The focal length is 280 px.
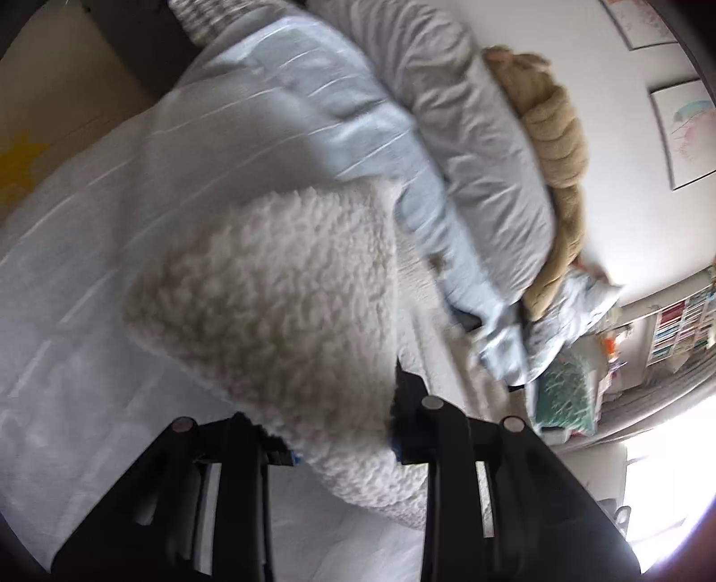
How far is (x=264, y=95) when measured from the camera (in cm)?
25.5

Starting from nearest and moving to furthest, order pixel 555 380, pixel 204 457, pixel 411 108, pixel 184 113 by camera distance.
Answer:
pixel 204 457, pixel 184 113, pixel 411 108, pixel 555 380

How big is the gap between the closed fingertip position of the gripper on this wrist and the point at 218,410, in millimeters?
106

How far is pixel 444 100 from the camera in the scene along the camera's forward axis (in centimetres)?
41.1

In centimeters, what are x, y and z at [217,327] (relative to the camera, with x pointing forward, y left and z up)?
(6.4, 3.3, -1.1)

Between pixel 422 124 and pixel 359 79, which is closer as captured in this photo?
pixel 359 79

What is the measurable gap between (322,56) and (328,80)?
57 mm

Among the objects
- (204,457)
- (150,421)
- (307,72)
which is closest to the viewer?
(204,457)

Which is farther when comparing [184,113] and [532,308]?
[532,308]

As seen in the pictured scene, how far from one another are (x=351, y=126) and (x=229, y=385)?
14.83 inches

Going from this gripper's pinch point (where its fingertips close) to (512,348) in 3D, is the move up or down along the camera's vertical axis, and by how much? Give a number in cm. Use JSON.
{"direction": "down", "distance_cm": 13.4}

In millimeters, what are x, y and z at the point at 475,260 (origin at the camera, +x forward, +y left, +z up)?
(522, -266, 50)

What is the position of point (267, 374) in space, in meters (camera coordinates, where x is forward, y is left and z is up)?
(0.066, 0.020, -0.023)

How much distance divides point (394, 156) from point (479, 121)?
0.212 m

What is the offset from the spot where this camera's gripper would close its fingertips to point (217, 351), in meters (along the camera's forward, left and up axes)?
(-0.068, 0.032, 0.018)

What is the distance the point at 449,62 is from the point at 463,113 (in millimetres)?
112

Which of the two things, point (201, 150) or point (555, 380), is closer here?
point (201, 150)

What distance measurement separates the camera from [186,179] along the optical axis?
0.186m

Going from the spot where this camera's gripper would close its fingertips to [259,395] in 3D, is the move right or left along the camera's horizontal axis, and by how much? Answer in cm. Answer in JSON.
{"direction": "left", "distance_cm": 2.2}

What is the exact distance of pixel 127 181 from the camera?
0.486 ft

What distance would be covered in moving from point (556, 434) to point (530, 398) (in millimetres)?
297

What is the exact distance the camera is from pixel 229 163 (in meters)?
0.218

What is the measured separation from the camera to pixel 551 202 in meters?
0.509

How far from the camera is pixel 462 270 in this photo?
0.464m

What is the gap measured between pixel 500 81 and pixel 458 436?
0.687 m

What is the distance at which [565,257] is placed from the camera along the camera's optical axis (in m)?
0.526

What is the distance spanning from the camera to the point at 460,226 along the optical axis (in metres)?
0.507
